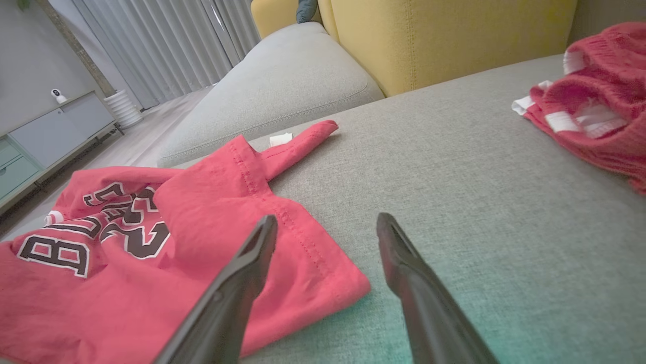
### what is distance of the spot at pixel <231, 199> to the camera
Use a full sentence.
From the lens, the spot at pixel <231, 199> is about 177 mm away.

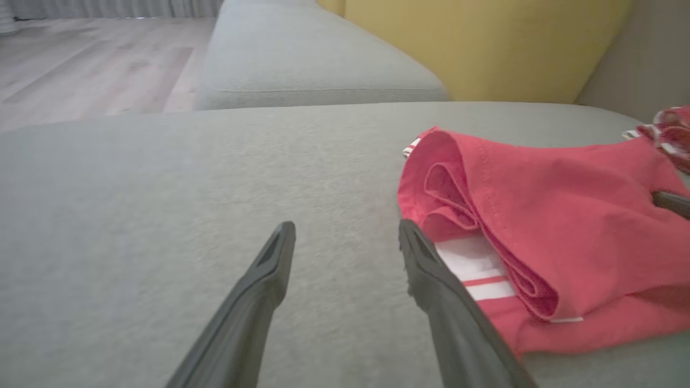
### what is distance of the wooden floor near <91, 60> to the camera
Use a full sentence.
From the lens, the wooden floor near <91, 60> is about 1517 mm away.

